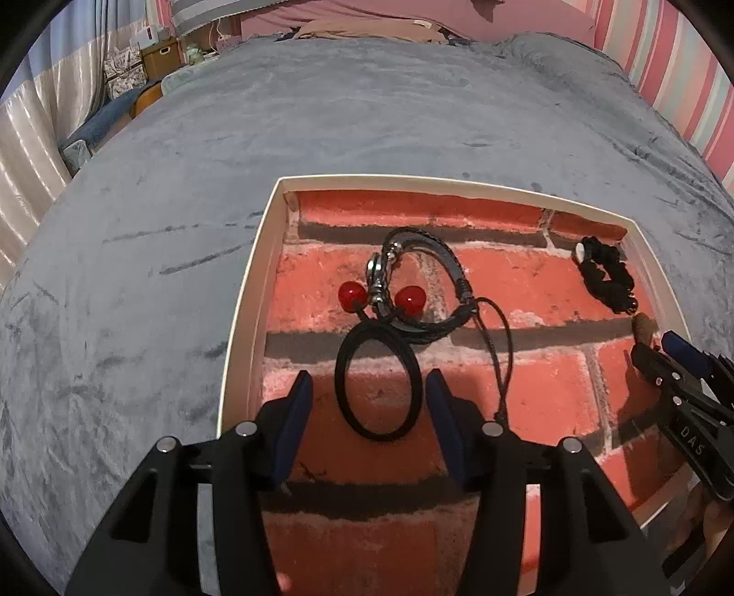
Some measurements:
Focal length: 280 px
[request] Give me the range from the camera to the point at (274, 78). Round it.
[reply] Somewhere near 41 centimetres.
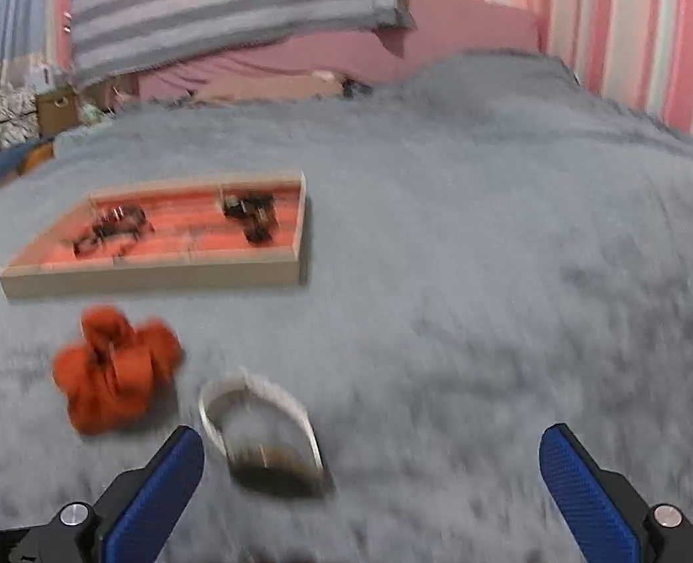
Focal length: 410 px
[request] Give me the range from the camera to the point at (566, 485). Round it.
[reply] Somewhere near 8 centimetres.
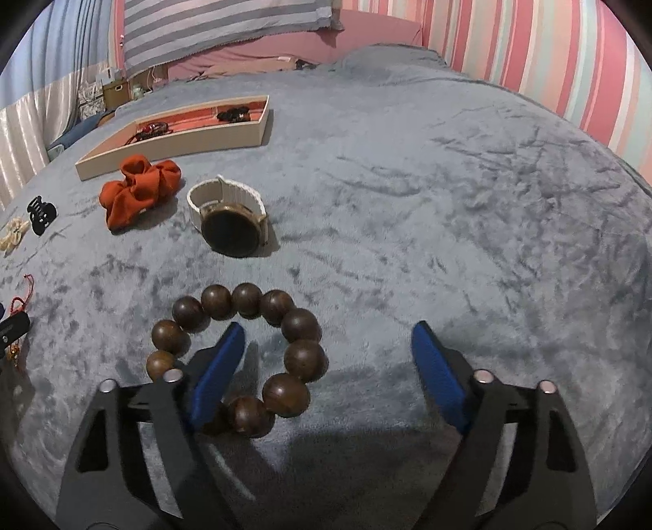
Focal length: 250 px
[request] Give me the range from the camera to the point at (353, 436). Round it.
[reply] Somewhere near 9 centimetres.
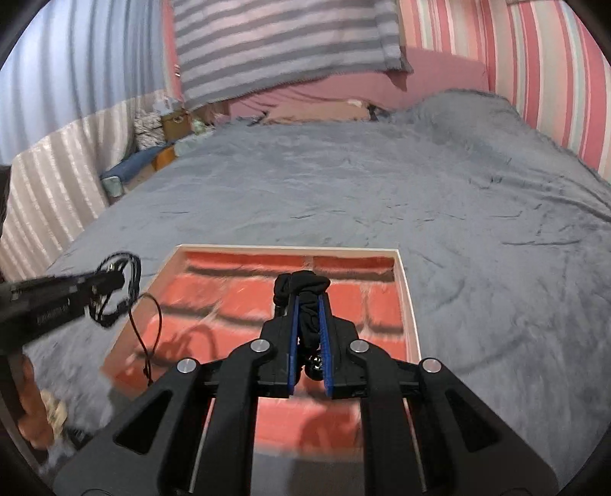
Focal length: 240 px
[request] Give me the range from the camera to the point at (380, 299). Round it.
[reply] Somewhere near 28 centimetres.
